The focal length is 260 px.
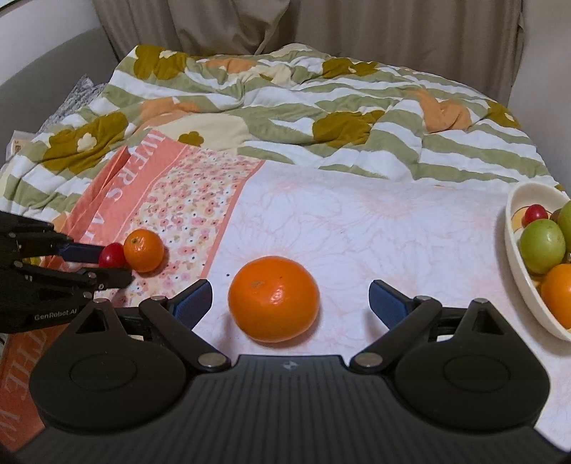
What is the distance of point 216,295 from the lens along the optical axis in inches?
7.69

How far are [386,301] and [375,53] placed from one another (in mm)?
1302

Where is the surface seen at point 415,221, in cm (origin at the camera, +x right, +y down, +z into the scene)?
(11.7, 0.2, 22.8)

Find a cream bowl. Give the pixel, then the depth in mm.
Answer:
(514,257), 163 mm

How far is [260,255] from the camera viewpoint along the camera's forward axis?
0.22 metres

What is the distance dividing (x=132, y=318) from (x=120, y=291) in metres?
0.15

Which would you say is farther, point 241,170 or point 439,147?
point 439,147

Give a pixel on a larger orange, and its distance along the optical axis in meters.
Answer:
(273, 298), 0.152 meters

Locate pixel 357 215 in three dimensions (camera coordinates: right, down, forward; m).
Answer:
(0.062, -0.004, 0.236)

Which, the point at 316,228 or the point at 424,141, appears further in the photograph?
the point at 424,141

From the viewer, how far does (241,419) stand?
0.04m

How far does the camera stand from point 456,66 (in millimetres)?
976

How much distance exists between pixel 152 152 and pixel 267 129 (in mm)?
358

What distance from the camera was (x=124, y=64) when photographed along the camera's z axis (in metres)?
0.76

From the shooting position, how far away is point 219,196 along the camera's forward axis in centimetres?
26.1

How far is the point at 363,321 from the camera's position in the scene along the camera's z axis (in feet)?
0.58

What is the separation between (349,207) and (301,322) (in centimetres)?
12.5

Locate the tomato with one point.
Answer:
(111, 255)

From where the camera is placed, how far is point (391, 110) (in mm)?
633

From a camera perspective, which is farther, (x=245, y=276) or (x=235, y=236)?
(x=235, y=236)
